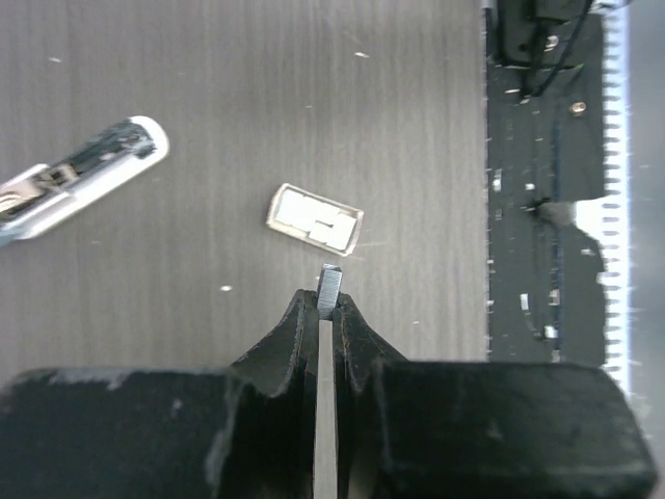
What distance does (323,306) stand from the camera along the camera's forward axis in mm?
126

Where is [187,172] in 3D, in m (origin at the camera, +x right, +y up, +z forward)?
(-0.094, 0.051, 0.262)

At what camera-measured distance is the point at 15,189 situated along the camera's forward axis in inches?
8.34

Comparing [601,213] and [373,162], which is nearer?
[373,162]

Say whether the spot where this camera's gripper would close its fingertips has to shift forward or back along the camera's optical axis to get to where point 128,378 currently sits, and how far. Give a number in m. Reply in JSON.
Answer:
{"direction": "back", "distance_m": 0.116}

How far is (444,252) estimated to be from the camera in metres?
0.298

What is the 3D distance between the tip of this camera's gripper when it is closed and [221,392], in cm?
11.7

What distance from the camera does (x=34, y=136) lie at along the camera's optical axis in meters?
0.243

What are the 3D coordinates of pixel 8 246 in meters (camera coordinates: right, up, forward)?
(-0.194, 0.003, 0.241)

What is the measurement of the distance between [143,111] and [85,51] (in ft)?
0.160

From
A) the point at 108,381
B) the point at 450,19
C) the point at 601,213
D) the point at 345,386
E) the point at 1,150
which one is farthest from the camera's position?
the point at 601,213

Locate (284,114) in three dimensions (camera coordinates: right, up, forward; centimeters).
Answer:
(-3.3, 9.2, 27.4)

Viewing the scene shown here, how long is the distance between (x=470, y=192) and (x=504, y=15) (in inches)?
5.31

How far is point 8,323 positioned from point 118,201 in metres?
0.097

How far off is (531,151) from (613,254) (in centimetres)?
11.0

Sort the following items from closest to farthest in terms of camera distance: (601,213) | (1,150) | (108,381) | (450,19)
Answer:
1. (108,381)
2. (1,150)
3. (450,19)
4. (601,213)

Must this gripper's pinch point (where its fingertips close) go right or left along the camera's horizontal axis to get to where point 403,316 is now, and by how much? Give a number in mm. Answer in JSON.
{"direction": "right", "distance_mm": 54}

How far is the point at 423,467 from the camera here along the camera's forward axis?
1.17 inches

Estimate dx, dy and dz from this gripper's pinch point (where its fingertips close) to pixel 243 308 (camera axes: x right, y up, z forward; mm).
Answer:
(-56, -19, 120)

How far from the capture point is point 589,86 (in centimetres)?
32.2

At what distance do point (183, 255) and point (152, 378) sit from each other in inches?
9.51

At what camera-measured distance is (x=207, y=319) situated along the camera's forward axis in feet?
0.867

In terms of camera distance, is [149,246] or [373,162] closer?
[149,246]

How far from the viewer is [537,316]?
314 mm

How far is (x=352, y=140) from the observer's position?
284 millimetres

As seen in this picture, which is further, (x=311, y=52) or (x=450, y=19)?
(x=450, y=19)

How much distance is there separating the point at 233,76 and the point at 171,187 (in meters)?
0.084
